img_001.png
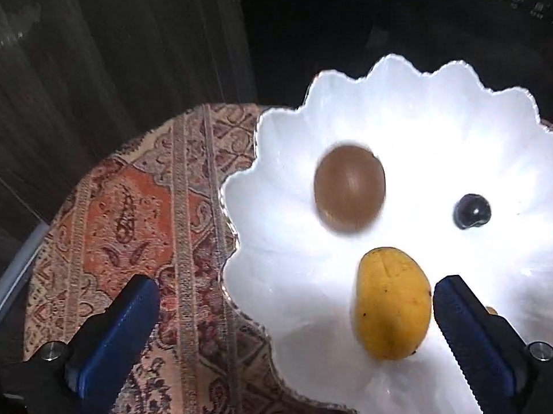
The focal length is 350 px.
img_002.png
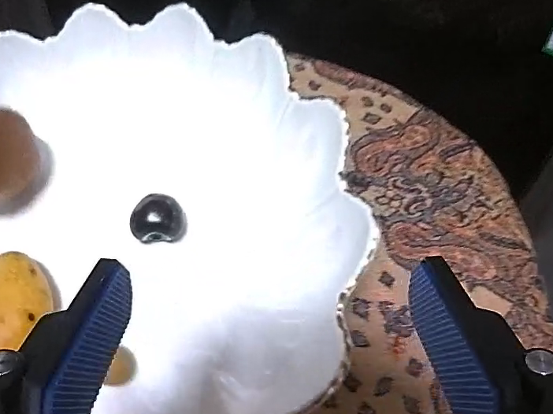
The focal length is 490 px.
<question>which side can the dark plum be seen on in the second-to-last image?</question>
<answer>right</answer>
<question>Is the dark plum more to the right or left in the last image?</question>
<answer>left</answer>
